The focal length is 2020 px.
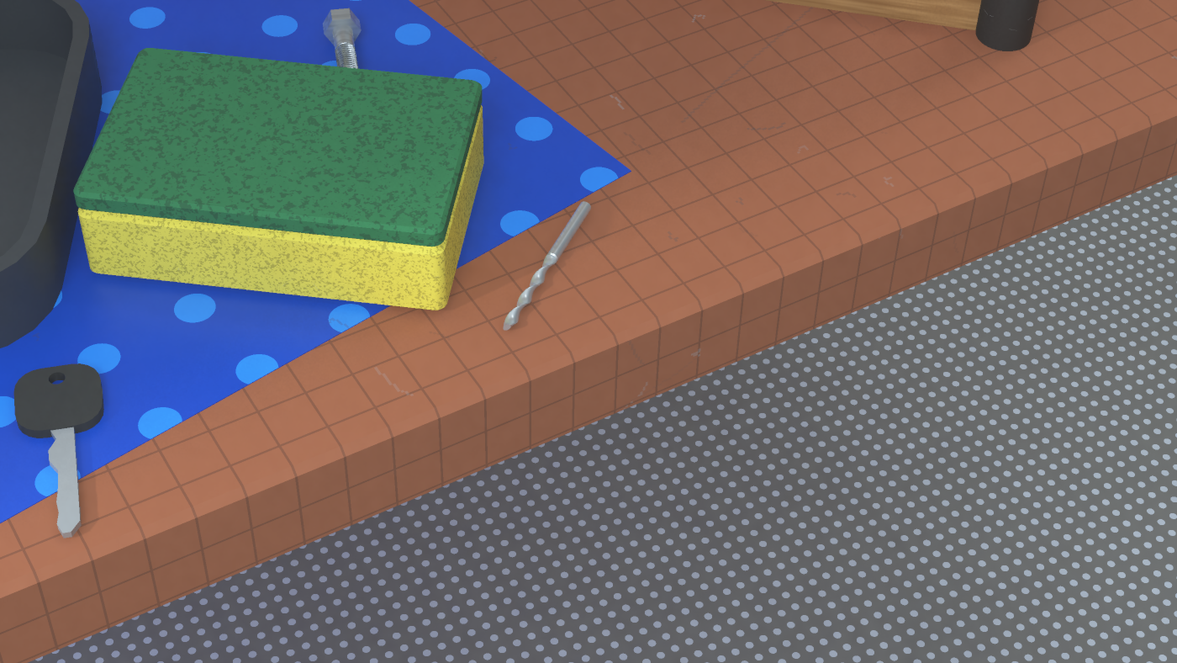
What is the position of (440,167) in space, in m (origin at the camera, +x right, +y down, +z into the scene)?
(-0.037, -0.042, 0.511)

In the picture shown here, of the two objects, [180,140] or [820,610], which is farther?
[820,610]

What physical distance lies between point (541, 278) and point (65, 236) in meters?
0.124

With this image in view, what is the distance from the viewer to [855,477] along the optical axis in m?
1.387

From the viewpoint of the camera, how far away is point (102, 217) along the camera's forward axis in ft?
1.661

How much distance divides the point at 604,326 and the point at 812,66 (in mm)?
124

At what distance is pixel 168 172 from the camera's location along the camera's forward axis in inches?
19.97

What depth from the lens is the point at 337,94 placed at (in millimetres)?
530

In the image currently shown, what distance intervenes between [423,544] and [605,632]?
0.139 metres

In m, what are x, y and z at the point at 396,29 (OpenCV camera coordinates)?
(-0.057, -0.089, 0.598)

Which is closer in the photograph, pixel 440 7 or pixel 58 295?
pixel 58 295

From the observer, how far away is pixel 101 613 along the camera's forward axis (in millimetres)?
474

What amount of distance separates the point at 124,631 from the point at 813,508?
0.460 metres

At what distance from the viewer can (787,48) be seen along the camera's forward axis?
0.596 meters

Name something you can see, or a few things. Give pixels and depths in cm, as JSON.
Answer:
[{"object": "key", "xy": [60, 422], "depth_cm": 48.3}, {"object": "bolt", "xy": [343, 35], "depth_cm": 58.3}]

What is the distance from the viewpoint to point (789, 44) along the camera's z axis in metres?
0.597

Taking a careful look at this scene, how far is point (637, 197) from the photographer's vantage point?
0.548 meters

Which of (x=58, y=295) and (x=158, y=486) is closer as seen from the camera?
(x=158, y=486)
